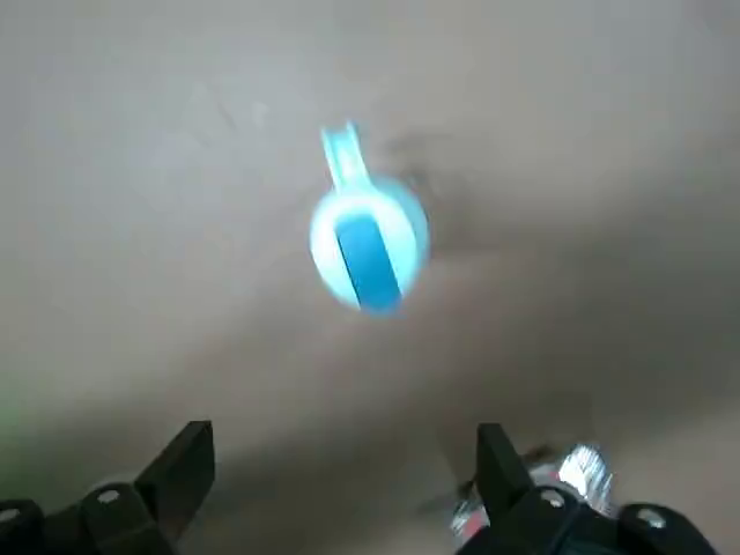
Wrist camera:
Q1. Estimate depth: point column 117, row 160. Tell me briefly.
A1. Along the camera's viewing axis, point column 117, row 160 is 16.5 inches out.

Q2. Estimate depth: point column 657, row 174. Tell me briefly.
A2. Along the camera's viewing axis, point column 657, row 174 is 15.4 inches out.

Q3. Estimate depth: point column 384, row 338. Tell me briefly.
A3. Along the camera's viewing axis, point column 384, row 338 is 17.6 inches out.

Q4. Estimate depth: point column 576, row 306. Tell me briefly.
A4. Along the camera's viewing axis, point column 576, row 306 is 16.8 inches out.

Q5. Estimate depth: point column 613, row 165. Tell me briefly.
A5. Along the camera's viewing axis, point column 613, row 165 is 15.4 inches out.

